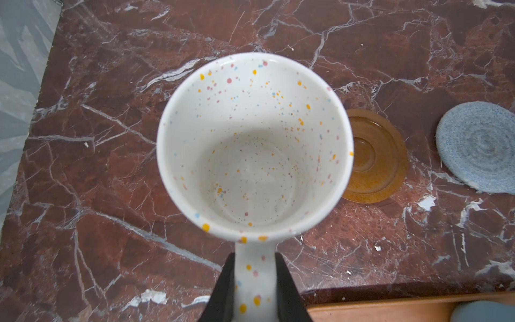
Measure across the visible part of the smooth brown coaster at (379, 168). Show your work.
Actual size ~ 10.1 cm
Opposite edges: (374, 202), (378, 115)
Size in pixels = sqrt((378 - 374)**2 + (202 - 115)**2) = 87 px
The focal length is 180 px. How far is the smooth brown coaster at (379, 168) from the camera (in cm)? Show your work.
Distance = focal length * actual size / size in pixels = 180 * 10.1 / 87 = 20.9 cm
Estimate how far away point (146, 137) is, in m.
0.255
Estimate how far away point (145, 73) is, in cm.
27.7
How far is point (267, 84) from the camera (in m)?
0.110
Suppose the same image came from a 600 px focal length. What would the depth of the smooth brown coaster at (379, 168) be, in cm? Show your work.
Distance = focal length * actual size / size in pixels = 600 * 10.1 / 87 = 69.7 cm
